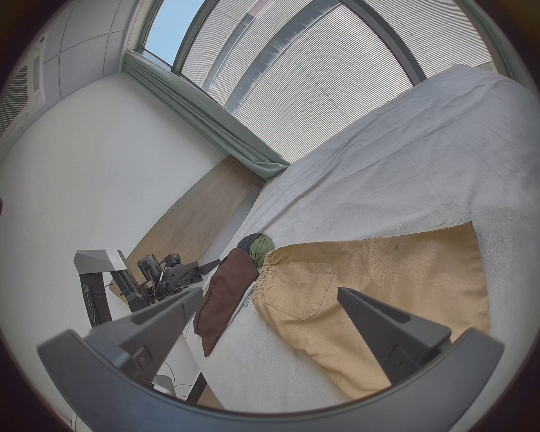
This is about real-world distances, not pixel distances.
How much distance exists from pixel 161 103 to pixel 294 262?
195.7 cm

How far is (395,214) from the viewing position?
24.4cm

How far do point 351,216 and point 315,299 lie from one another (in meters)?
0.224

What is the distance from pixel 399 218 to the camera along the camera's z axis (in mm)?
230

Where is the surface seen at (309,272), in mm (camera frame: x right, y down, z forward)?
(90, 127, 309)

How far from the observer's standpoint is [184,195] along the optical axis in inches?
39.15

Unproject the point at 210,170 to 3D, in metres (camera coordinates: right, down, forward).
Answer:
(-0.519, -0.401, 1.196)

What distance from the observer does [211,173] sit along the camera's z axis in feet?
3.900

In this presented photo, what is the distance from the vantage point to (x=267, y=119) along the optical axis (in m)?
1.104

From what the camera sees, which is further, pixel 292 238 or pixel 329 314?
pixel 292 238

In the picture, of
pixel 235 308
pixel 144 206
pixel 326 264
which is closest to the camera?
pixel 326 264

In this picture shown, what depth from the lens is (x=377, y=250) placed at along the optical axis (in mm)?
218

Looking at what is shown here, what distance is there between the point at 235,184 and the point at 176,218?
0.601 m

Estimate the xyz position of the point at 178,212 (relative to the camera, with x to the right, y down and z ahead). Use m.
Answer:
(-0.642, -0.025, 0.924)

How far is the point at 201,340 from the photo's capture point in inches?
17.11

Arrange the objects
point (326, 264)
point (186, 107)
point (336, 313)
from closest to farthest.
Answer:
point (336, 313) < point (326, 264) < point (186, 107)

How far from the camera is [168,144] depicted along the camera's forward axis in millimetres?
1044

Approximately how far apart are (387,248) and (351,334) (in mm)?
154

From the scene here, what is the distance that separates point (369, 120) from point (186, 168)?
4.460 feet

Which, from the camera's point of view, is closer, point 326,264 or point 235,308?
point 326,264

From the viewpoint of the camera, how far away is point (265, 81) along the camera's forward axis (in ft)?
2.933

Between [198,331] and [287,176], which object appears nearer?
[198,331]

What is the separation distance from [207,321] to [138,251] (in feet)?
2.123
